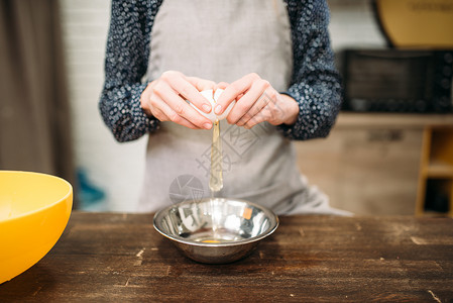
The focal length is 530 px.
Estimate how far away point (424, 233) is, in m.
0.746
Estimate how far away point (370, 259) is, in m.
0.671
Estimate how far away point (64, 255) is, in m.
0.673
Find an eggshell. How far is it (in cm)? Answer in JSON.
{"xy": [213, 104], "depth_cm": 67.7}
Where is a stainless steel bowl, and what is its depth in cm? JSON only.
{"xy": [216, 228], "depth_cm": 73.2}
